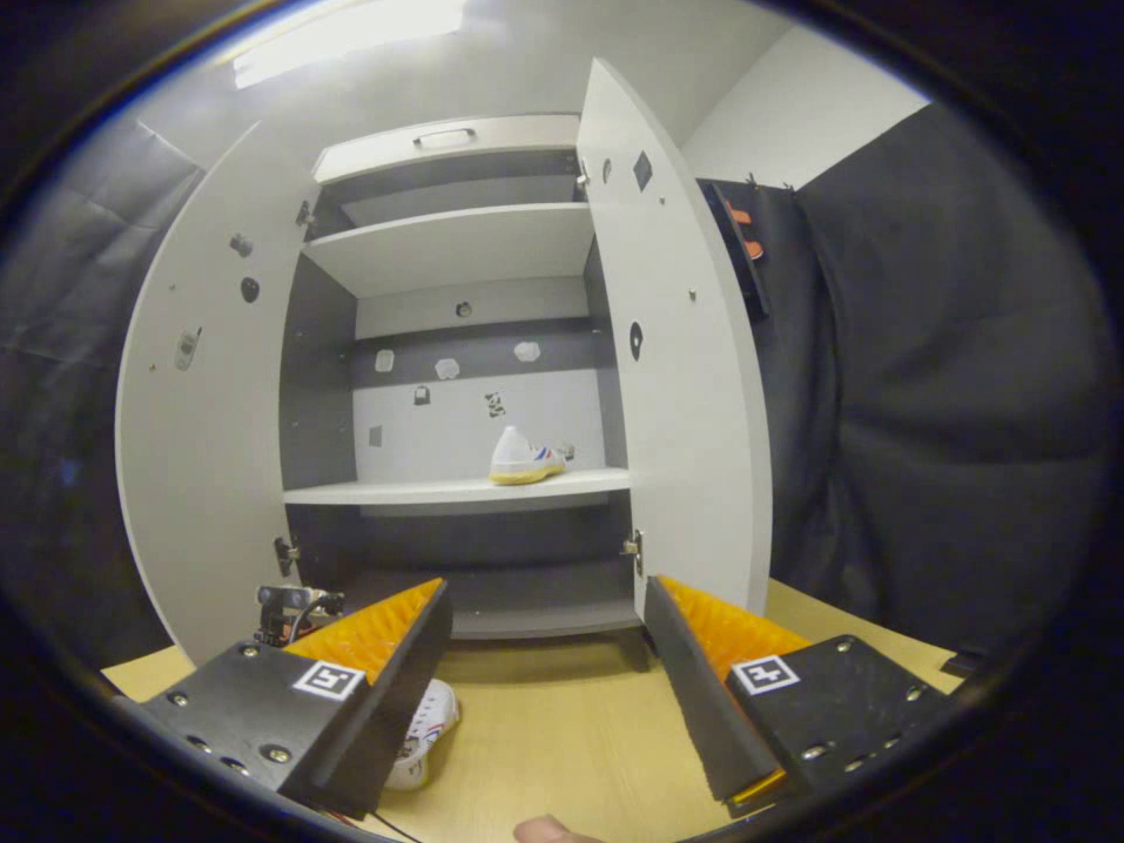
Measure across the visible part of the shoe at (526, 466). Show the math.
Physical span ≈ 7.3 cm
Edges: (494, 450), (547, 476)
Apparent span = √((547 − 494)² + (476 − 450)²) = 59 px
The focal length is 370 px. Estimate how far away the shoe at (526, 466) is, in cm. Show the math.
Distance = focal length × physical span / apparent span = 370 × 7.3 / 59 = 45.8 cm
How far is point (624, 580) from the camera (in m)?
0.487
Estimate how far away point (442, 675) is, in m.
0.413
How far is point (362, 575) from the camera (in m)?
0.547
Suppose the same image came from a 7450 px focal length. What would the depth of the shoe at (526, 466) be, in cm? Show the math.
Distance = focal length × physical span / apparent span = 7450 × 7.3 / 59 = 921.8 cm
